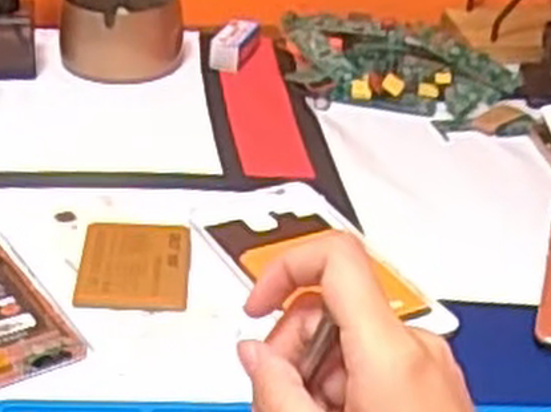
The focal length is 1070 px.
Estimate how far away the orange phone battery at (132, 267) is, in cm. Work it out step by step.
Opposite edges: (77, 267), (190, 267)
Real size ~ 5.7 cm
Size in pixels = 190 - 77 = 113 px
Depth = focal length * real size / size in pixels = 1070 * 5.7 / 113 = 54.0 cm
